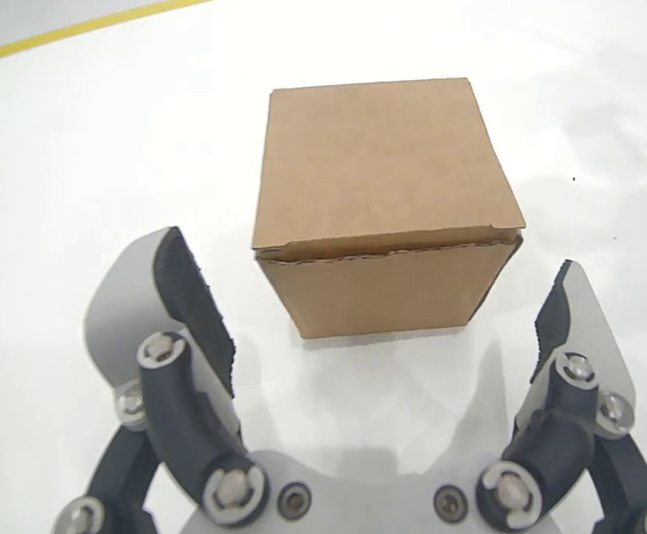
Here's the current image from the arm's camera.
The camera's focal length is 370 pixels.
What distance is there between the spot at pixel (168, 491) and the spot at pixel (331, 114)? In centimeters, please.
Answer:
About 16.8cm
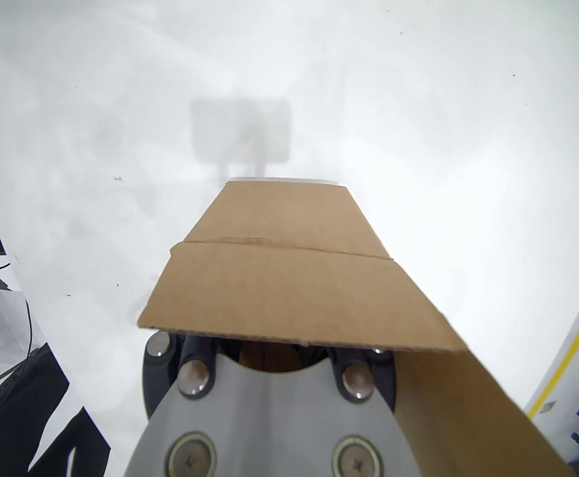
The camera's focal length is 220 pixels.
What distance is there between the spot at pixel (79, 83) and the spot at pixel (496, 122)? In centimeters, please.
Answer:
About 30.9cm
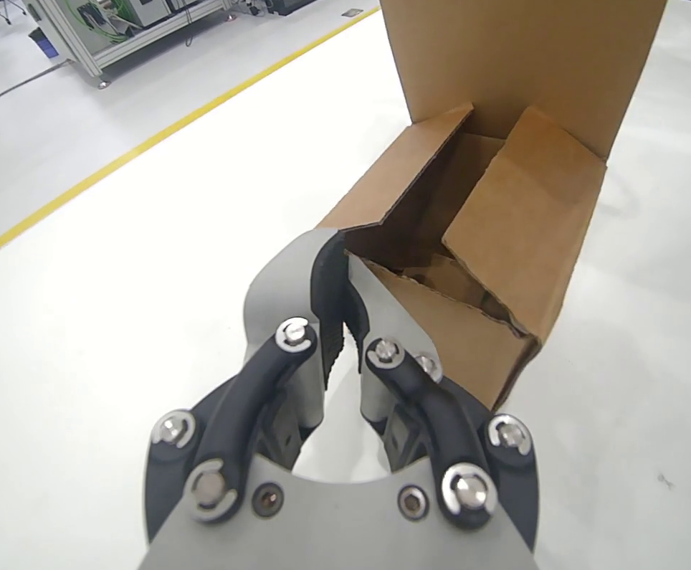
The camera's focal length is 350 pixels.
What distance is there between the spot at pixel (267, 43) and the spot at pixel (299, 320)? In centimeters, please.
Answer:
About 264.8cm
